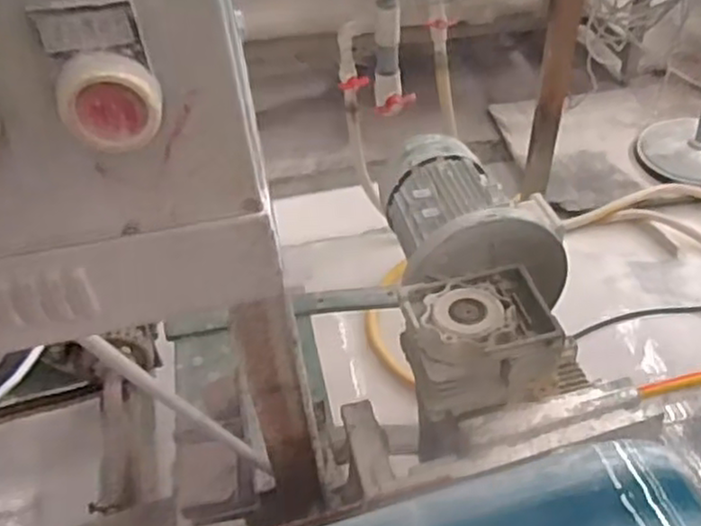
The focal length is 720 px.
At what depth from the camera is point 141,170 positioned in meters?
0.288

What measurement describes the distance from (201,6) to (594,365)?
6.437 ft

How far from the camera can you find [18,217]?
0.956 feet

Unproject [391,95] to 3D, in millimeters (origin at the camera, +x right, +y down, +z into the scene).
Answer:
(125, -436, 1932)

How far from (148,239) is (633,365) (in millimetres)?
1903

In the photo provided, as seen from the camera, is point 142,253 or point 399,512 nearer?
point 142,253

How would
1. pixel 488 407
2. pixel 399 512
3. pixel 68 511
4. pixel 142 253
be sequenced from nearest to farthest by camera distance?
1. pixel 142 253
2. pixel 399 512
3. pixel 488 407
4. pixel 68 511

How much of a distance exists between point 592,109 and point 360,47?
1.156m

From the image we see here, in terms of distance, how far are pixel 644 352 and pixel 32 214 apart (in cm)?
193.0

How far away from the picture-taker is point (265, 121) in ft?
8.980

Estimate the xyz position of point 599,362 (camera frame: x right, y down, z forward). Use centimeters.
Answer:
(73.7, 29.3, 201.5)

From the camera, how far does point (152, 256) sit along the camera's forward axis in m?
0.309

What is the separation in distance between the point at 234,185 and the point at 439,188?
606 millimetres

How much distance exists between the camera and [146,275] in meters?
0.314

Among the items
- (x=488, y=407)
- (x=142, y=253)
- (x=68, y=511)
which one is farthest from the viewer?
(x=68, y=511)

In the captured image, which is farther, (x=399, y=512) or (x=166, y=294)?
(x=399, y=512)

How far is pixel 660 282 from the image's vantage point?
2098 millimetres

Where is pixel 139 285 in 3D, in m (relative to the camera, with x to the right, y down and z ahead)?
(-0.083, 0.010, 0.318)

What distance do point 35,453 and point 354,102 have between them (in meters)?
1.118

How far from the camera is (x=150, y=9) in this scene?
252mm

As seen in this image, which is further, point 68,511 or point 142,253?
point 68,511

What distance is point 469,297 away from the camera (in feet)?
2.435

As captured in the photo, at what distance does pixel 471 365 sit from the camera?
0.710 meters
